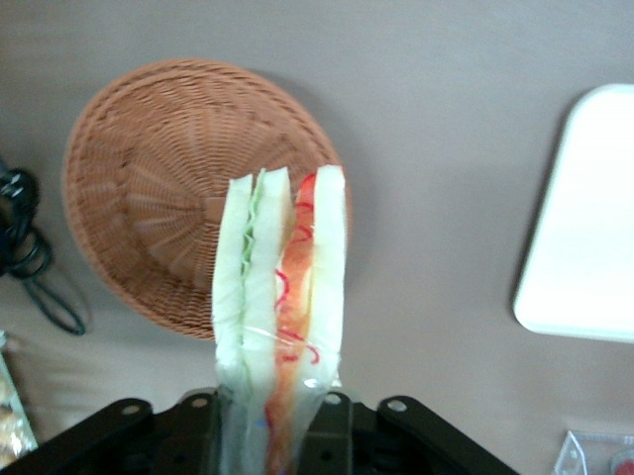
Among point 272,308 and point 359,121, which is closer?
point 272,308

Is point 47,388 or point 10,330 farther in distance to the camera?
point 47,388

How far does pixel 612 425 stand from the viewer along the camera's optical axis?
493 mm

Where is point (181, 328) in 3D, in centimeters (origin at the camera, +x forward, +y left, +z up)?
(43.4, 15.6, -9.7)

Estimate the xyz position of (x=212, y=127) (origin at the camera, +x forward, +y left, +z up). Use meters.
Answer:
(0.386, 0.108, 0.116)

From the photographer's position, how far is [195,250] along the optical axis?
441 millimetres

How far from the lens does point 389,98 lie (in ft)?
1.217

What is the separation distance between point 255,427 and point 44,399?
0.663 meters

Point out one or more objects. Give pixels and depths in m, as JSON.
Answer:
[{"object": "sandwich", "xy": [282, 298], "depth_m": 0.124}]

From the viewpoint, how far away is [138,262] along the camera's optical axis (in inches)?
17.44

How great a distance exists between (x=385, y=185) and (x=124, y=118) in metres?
0.268

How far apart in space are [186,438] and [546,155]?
0.404 meters

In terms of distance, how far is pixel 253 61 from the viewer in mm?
371

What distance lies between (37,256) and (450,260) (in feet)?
1.655

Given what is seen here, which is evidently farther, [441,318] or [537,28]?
[441,318]

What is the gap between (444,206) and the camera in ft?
1.335

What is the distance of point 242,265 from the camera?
0.436 ft

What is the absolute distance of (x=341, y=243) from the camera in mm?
137
